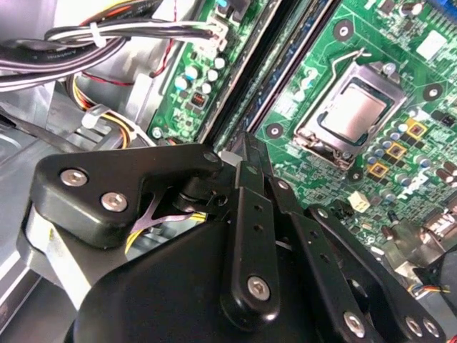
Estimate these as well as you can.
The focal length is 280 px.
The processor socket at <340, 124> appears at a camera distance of 19.4 centimetres.
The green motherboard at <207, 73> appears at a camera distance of 17.5 centimetres.
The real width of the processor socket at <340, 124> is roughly 6.7 centimetres.
